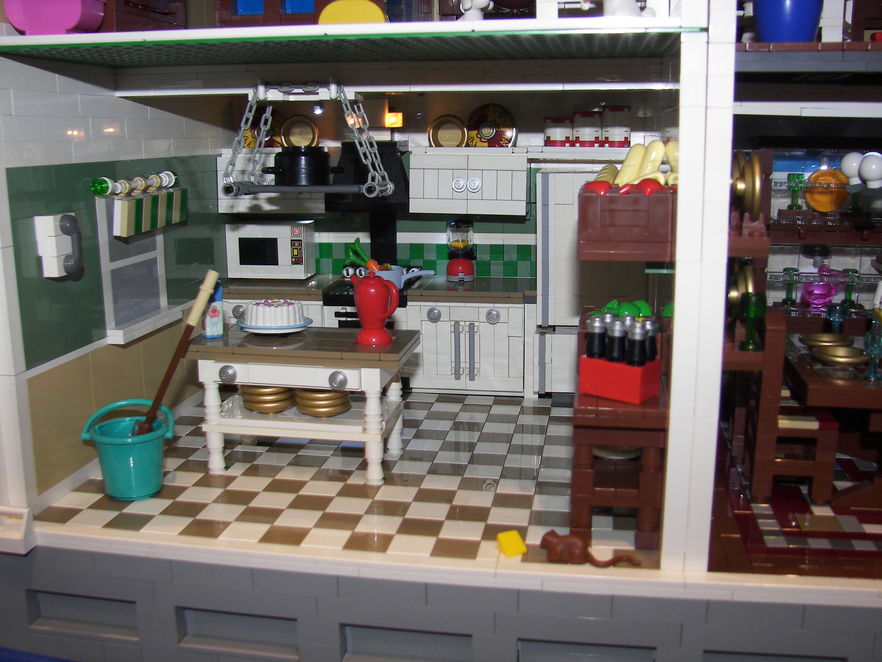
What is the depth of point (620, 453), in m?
0.339
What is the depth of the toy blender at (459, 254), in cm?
53.0
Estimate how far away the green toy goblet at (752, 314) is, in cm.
31.0
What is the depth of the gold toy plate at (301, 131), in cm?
55.6
